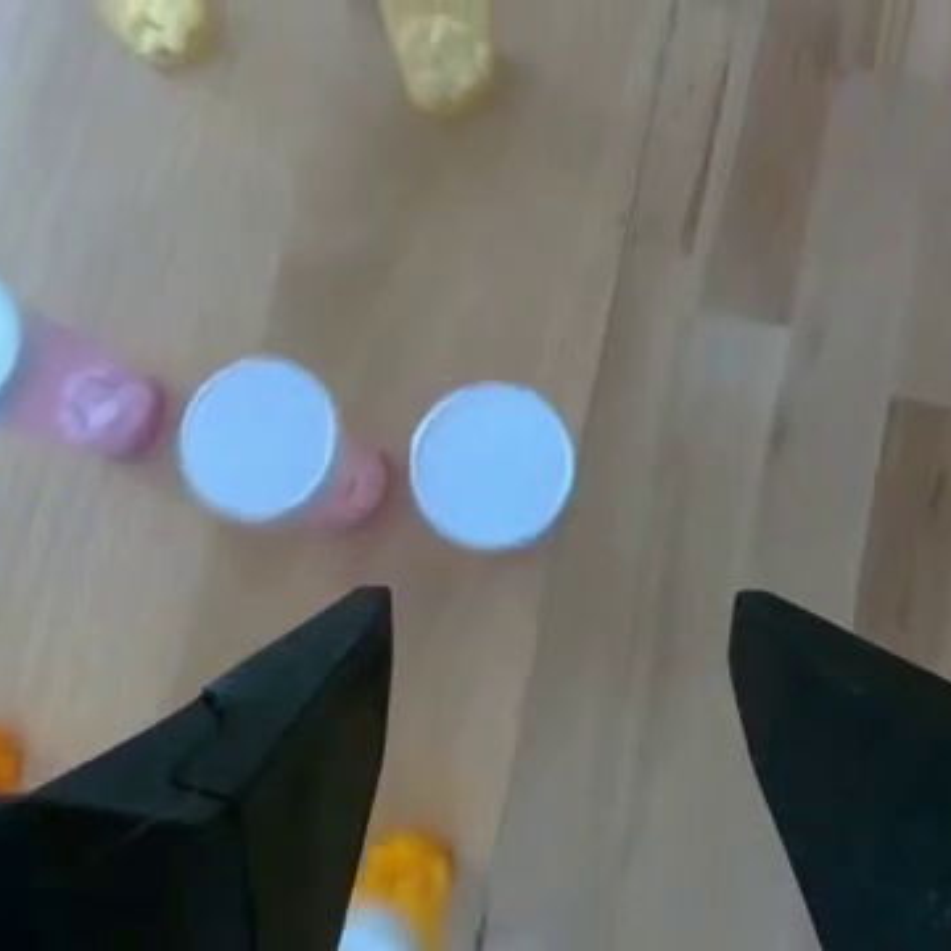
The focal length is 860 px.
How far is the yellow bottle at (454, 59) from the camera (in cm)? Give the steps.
Actual size ≈ 2.3 cm
Edges: (397, 59), (492, 59)
Size in pixels = 492 - 397 = 95 px
Distance = focal length × actual size / size in pixels = 860 × 2.3 / 95 = 20.8 cm
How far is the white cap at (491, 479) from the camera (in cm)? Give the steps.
Actual size ≈ 3.0 cm
Edges: (491, 384), (491, 548)
Size in pixels = 548 - 384 = 164 px
Distance = focal length × actual size / size in pixels = 860 × 3.0 / 164 = 15.7 cm
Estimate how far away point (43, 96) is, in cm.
21.3
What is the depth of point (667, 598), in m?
0.337
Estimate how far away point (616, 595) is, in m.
0.338
